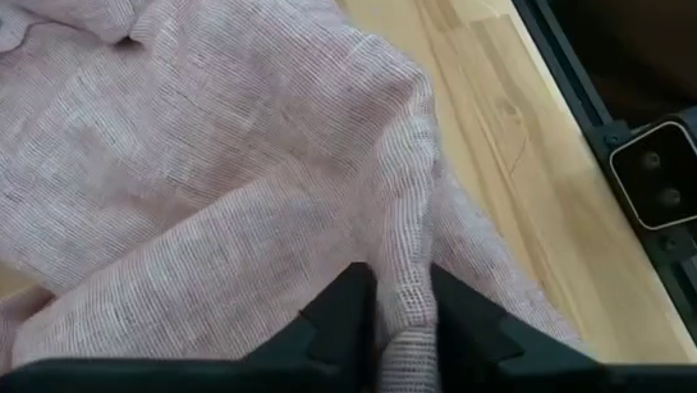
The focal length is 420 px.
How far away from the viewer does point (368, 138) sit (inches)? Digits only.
5.3
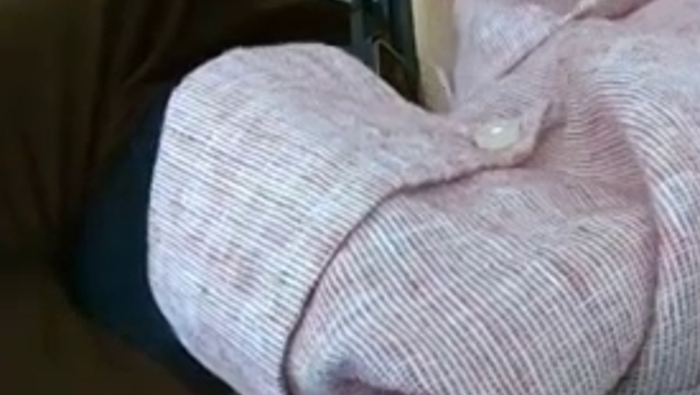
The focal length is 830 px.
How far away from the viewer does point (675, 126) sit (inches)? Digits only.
4.9
